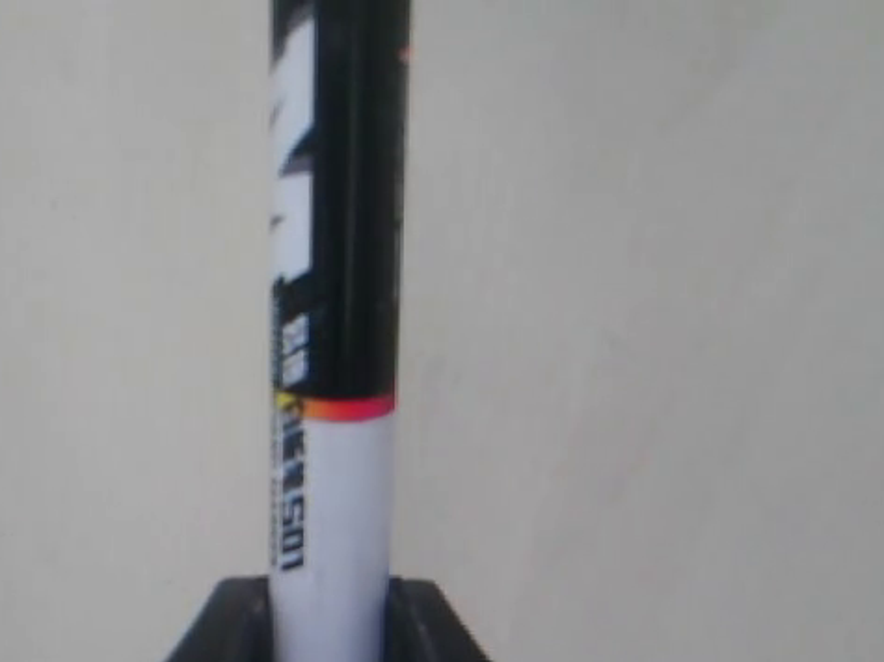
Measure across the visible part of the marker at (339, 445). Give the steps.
Actual size ~ 1.3 cm
Endpoints: (273, 445), (392, 446)
Apparent size = sqrt((392 - 273)**2 + (446 - 445)**2) = 119 px
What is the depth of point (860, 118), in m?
0.113
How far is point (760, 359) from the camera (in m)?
0.126
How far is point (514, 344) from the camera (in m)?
0.145
